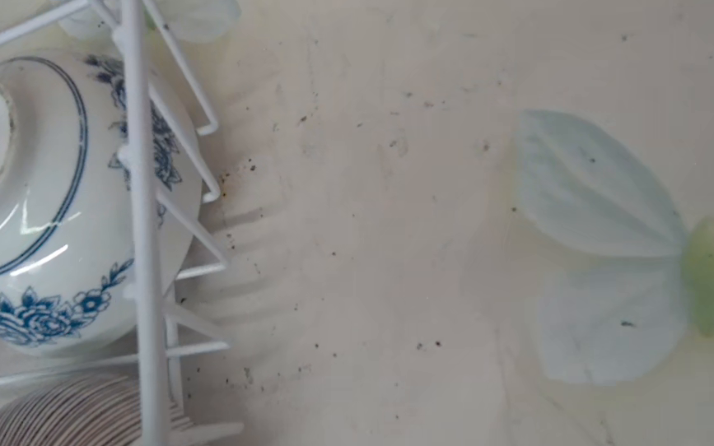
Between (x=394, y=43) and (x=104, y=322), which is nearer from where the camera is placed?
(x=104, y=322)

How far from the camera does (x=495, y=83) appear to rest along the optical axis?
8.34 inches

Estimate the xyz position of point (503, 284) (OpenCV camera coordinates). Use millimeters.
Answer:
(44, 19, 196)

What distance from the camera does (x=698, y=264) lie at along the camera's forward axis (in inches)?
7.40

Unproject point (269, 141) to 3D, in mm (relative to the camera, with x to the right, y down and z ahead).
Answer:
(-38, -31, 224)

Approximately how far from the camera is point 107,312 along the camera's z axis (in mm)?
153

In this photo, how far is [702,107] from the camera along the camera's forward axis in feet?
0.650

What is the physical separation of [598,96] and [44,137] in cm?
17.6

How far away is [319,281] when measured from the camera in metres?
0.207

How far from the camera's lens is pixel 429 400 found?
19.1 cm

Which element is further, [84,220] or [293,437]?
[293,437]

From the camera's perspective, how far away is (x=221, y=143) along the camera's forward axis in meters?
0.228

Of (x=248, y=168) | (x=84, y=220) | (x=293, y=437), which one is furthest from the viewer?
(x=248, y=168)

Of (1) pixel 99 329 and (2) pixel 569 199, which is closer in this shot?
(1) pixel 99 329

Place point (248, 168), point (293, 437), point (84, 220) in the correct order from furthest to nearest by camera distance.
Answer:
point (248, 168)
point (293, 437)
point (84, 220)

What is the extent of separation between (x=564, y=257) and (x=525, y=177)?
27mm

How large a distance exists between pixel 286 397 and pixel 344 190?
7.4 cm

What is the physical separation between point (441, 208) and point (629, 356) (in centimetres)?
6.7

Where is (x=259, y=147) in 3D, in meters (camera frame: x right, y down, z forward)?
(-0.042, -0.029, 0.224)

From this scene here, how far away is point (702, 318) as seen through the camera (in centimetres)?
18.5

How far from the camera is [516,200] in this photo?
0.201 m

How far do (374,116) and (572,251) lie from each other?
79mm
